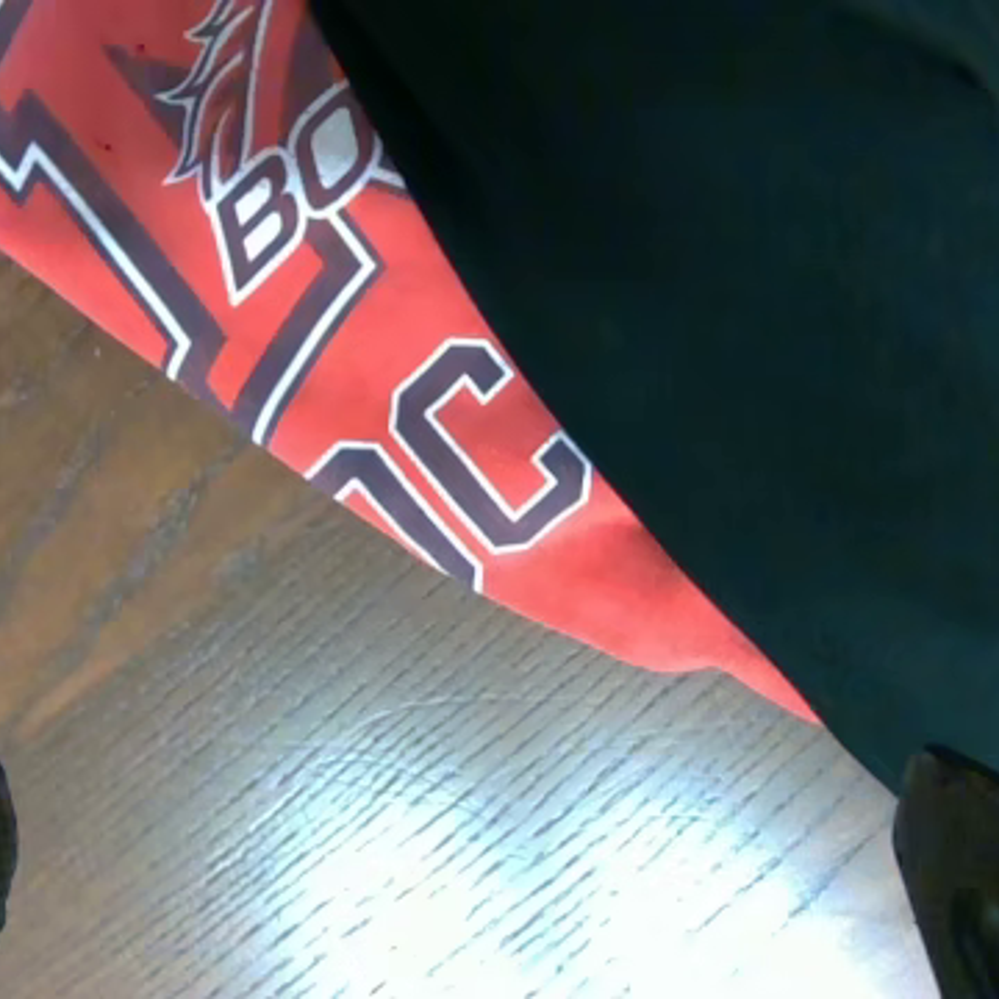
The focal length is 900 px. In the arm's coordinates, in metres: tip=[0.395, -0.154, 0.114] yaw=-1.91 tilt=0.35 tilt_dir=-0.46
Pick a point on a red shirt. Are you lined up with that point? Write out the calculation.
Red shirt: at (123, 198)
Going straight down, the gripper lands at: (426, 598)
Gap right in the image: about -0.067 m
Gap up in the image: about 0.092 m
Image right, in the arm's axes = (cos(yaw), sin(yaw)) = (cos(-1.91), sin(-1.91)) = (-0.333, -0.943)
Image up, in the arm's axes = (-sin(yaw), cos(yaw)) = (0.943, -0.333)
Move = gap right * image right + gap up * image up = -0.067 * (-0.333, -0.943) + 0.092 * (0.943, -0.333) = (0.109, 0.033) m
Goal = tip + move = (0.395, -0.154) + (0.109, 0.033) = (0.504, -0.121) m
Length of the move = sqrt(0.109^2 + 0.033^2) = 0.114 m
Lined up (within 0.02 m)? 0.114 >= 0.02, so no
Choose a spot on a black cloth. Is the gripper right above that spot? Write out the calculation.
Black cloth: at (900, 334)
Going straight down, the gripper lands at: (426, 598)
Gap right in the image: about 0.106 m
Gap up in the image: about 0.063 m
Image right, in the arm's axes = (cos(yaw), sin(yaw)) = (cos(-1.91), sin(-1.91)) = (-0.333, -0.943)
Image up, in the arm's axes = (-sin(yaw), cos(yaw)) = (0.943, -0.333)
Move = gap right * image right + gap up * image up = 0.106 * (-0.333, -0.943) + 0.063 * (0.943, -0.333) = (0.024, -0.121) m
Goal = tip + move = (0.395, -0.154) + (0.024, -0.121) = (0.419, -0.275) m
Length of the move = sqrt(0.024^2 + (-0.121)^2) = 0.123 m
Lined up (within 0.02 m)? 0.123 >= 0.02, so no
